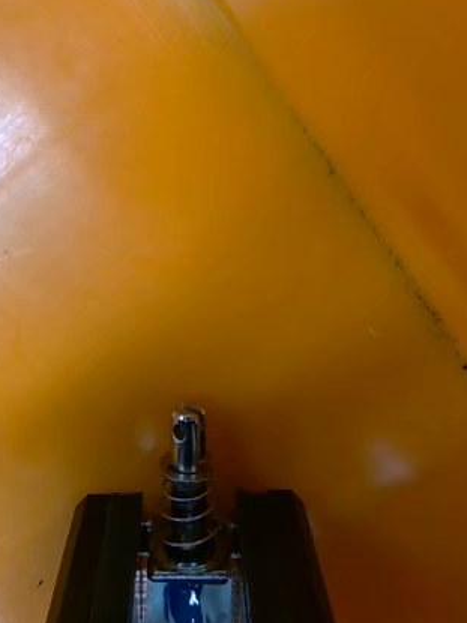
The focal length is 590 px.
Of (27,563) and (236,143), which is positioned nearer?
(236,143)

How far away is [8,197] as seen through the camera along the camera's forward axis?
0.283 ft

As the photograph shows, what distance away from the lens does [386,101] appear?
86 mm

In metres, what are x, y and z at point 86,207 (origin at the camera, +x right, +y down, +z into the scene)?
(-0.022, -0.016, 0.088)

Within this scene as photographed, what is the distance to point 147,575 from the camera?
0.094 metres

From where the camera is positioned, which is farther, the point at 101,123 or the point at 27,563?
the point at 27,563

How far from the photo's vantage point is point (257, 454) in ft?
0.345

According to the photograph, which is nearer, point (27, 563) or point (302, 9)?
point (302, 9)

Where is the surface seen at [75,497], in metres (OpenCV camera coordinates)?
(-0.028, 0.032, 0.106)

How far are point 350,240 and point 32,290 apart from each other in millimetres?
51

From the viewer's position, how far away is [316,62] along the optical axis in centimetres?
8.3

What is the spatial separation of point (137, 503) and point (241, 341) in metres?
0.031

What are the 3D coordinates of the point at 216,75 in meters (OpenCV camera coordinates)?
(-0.002, -0.034, 0.082)

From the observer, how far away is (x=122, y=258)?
91mm

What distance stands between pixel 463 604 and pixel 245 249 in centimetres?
8.0

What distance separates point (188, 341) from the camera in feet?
0.318

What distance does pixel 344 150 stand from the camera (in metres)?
0.088

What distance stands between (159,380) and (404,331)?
4.1 centimetres

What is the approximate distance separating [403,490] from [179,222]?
0.202 feet

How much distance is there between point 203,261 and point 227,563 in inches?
1.82

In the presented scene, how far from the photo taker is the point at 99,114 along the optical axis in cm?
8.3
